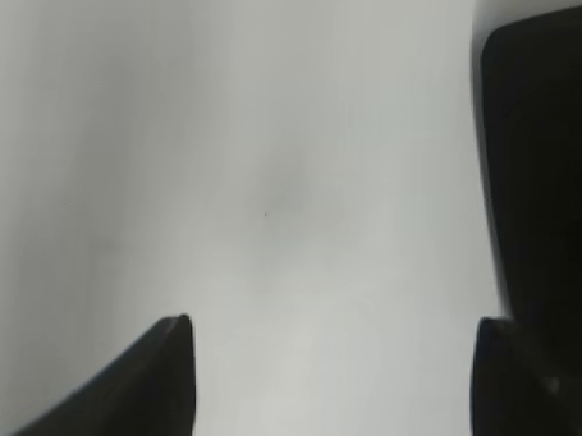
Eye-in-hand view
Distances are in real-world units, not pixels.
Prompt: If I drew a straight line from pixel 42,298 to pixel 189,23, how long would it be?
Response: Around 5.4 inches, point to point.

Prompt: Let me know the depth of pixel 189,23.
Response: Roughly 10.8 inches from the viewpoint.

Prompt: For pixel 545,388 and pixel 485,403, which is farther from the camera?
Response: I'd go with pixel 485,403.

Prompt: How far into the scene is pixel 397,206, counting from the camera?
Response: 11.1 inches, roughly.

